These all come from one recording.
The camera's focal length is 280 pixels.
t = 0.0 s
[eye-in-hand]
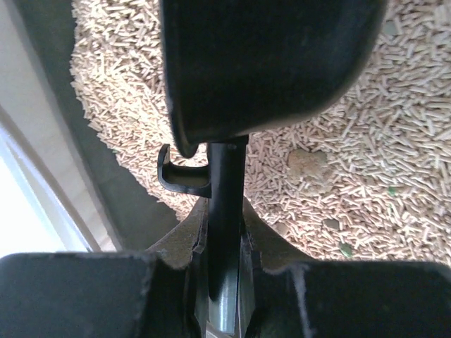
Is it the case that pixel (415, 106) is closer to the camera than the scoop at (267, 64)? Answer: No.
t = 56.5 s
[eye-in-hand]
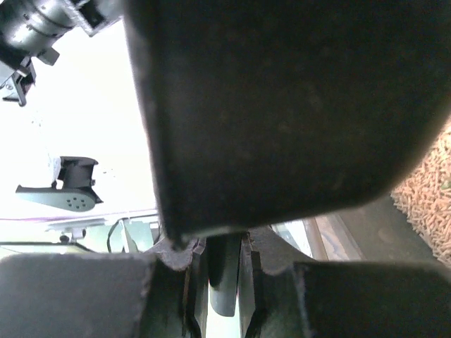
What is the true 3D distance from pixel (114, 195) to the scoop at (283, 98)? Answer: 22.0 in.
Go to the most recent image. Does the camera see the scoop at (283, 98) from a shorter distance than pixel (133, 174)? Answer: Yes.
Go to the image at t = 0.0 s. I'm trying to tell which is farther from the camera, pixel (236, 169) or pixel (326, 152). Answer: Pixel (326, 152).
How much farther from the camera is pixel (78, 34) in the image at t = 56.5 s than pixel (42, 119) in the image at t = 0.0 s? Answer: 17.1 in.
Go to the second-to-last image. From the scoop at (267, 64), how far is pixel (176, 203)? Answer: 6.3 in.
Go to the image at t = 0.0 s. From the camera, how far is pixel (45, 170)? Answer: 5.3 in.
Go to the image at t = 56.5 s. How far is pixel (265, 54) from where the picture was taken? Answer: 1.4 in.
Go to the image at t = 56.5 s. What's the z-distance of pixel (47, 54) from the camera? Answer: 12.6 in.
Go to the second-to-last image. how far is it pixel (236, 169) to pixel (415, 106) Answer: 2.7 in.
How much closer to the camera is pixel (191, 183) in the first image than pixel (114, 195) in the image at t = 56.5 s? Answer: 17.5 in.
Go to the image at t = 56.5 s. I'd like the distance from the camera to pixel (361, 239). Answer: 7.4 in.
